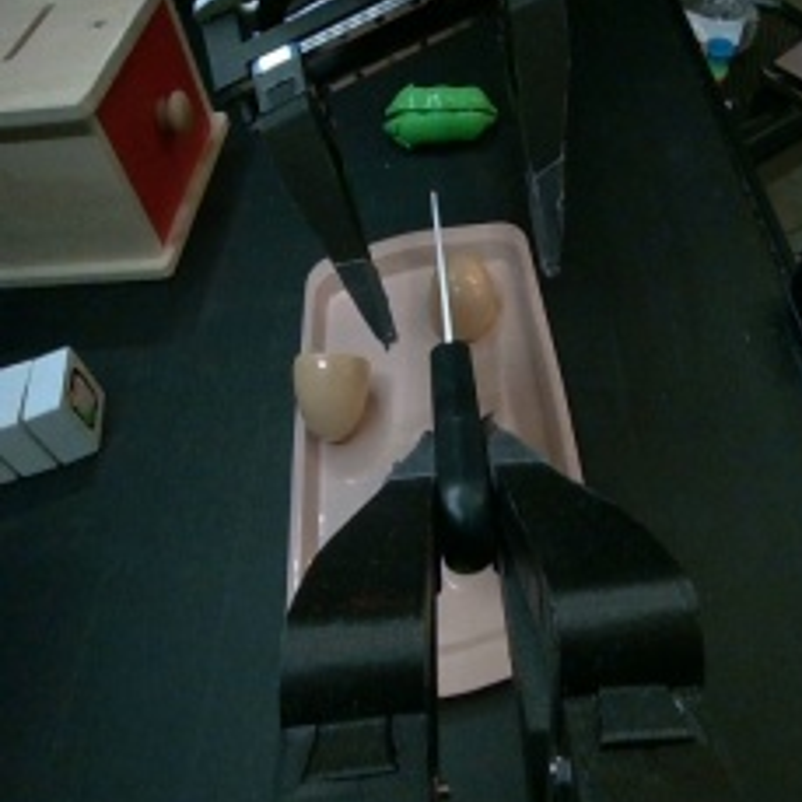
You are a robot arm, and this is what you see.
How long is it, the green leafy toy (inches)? ~3.2 inches
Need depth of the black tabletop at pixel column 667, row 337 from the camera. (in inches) ~12.4 inches
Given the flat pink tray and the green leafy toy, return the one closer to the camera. The flat pink tray
